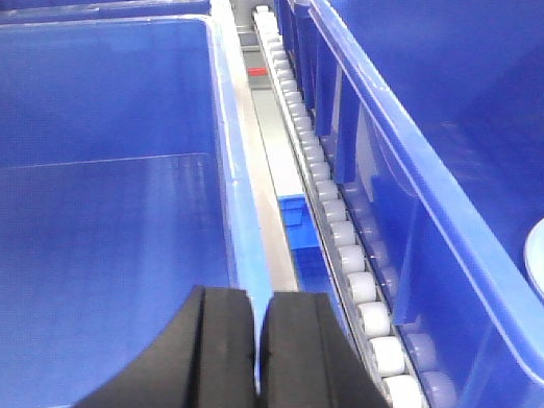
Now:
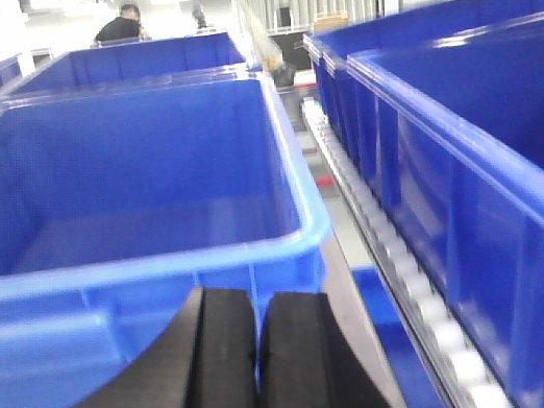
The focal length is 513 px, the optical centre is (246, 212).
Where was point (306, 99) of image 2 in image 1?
[260, 4]
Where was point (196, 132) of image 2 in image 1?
[130, 78]
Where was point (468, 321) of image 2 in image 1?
[411, 343]
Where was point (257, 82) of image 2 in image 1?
[204, 26]
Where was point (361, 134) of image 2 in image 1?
[317, 88]
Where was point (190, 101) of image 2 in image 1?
[122, 42]
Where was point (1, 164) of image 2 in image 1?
out of view
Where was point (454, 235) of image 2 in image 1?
[409, 264]
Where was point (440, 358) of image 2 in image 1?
[378, 373]
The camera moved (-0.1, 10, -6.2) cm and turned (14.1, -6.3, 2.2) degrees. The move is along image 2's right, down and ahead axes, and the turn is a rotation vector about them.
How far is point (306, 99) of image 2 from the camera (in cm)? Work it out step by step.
Match in image 1: (260, 4)
Lens distortion: small
Corrected for the turn = (260, 4) rotated by (-14.1, 6.3, -2.2) degrees = (309, 138)
Disparity in y = 138 - 99 = 39 px
Pixels from centre = 138 - 212 = -74 px
Depth = (focal length * move down - pixels from centre * move ahead) / disparity = (513 * 10 - (-74) * (-6.2)) / 39 = (5130 - 458.8) / 39 = 4671.2 / 39 = 119.8 cm
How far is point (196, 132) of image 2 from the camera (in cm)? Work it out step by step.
Match in image 1: (130, 78)
Lens distortion: small
Corrected for the turn = (130, 78) rotated by (-14.1, 6.3, -2.2) degrees = (189, 212)
Disparity in y = 212 - 132 = 80 px
Pixels from centre = 212 - 212 = 0 px
Depth = (focal length * move down - pixels from centre * move ahead) / disparity = (513 * 10 - 0 * (-6.2)) / 80 = (5130 - 0) / 80 = 5130 / 80 = 64.1 cm
